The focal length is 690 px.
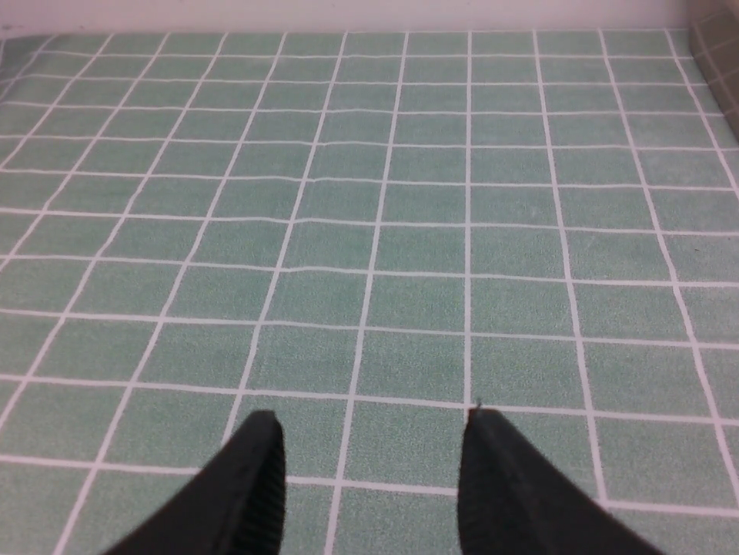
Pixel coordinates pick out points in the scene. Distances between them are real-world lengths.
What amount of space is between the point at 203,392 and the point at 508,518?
0.217 meters

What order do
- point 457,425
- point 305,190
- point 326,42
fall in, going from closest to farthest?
1. point 457,425
2. point 305,190
3. point 326,42

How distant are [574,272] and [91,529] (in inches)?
9.34

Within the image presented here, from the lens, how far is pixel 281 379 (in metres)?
0.294

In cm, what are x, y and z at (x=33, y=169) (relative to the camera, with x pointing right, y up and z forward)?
(-20.0, 6.4, 41.3)

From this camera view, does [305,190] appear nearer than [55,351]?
No

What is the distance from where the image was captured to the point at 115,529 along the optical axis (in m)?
0.245

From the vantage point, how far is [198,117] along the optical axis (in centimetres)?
45.7

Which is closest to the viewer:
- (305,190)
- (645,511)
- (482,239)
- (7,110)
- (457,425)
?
(645,511)

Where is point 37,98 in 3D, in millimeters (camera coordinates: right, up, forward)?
(-228, 123, 477)

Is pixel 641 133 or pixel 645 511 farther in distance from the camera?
pixel 641 133

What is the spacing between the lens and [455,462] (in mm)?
263

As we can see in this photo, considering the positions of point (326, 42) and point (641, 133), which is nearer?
point (641, 133)

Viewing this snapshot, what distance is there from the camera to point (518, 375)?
0.961 feet

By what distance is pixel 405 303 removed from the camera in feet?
1.071

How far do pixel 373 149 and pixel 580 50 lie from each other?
0.645 feet

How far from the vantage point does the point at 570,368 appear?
0.968ft

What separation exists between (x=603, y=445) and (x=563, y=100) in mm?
267

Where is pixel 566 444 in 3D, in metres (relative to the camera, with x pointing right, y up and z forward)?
(0.076, -0.064, 0.267)

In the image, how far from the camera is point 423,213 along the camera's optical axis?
37.7cm

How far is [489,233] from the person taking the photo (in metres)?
0.362

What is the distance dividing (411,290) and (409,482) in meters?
0.103

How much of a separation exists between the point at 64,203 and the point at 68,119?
9.8cm
